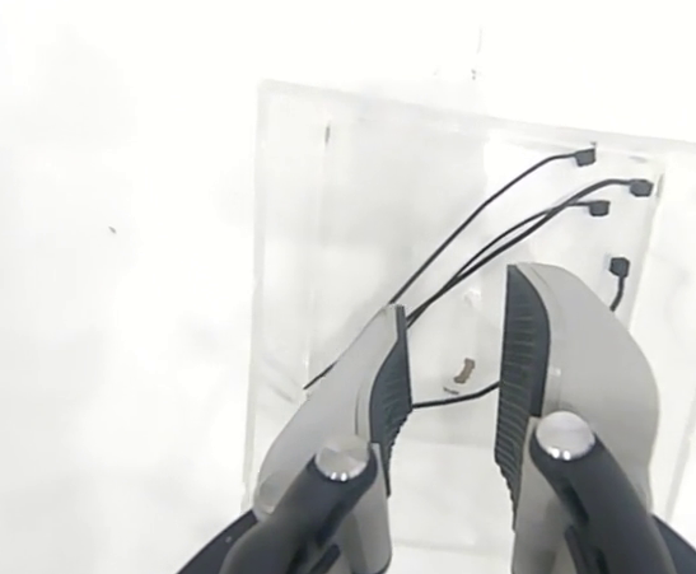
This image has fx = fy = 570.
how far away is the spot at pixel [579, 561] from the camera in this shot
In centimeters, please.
about 6.6 cm
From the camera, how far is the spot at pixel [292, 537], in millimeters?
about 75 mm
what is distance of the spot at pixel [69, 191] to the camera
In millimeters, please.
about 162 mm
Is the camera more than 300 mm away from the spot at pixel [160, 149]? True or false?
false
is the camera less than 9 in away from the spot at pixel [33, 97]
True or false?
true
